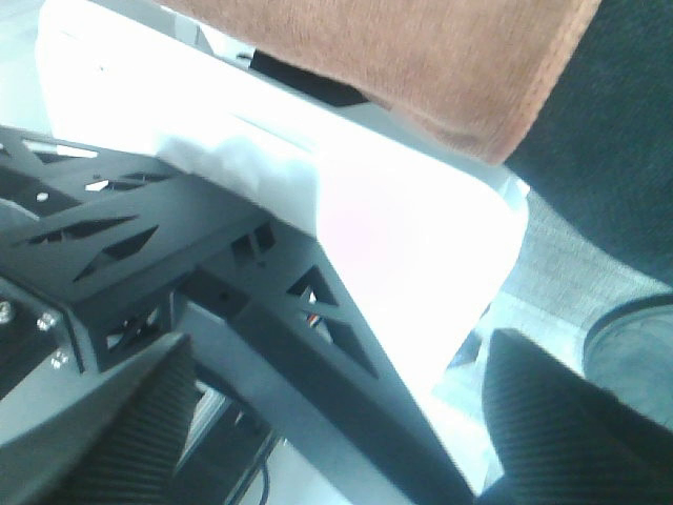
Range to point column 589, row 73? Roughly 12.4cm
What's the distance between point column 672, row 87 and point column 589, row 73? Roughly 1.8cm
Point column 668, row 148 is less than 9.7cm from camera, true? No
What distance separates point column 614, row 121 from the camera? Roughly 12.9cm
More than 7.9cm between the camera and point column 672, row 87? Yes
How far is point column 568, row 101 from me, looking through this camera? Roughly 13.1cm
